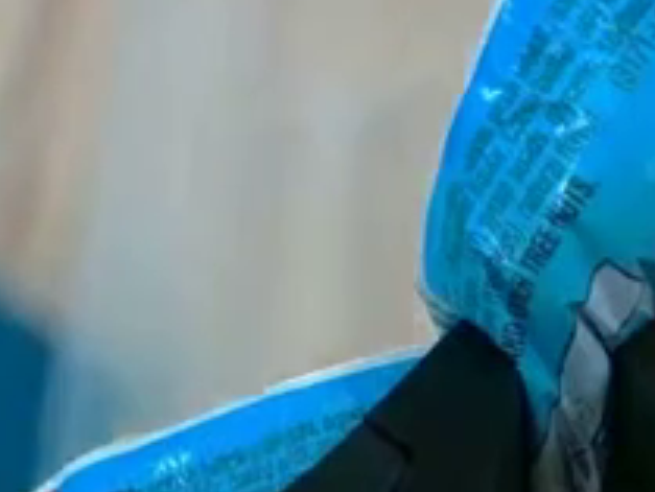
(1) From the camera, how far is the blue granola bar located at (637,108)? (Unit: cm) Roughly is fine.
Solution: 8
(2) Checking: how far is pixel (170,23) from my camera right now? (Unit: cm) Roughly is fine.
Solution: 32
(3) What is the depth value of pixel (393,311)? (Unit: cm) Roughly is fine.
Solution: 24
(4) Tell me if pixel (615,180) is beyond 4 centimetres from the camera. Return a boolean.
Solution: True
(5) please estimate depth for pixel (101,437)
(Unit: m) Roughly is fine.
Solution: 0.26
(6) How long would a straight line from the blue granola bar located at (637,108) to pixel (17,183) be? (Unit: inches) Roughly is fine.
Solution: 11
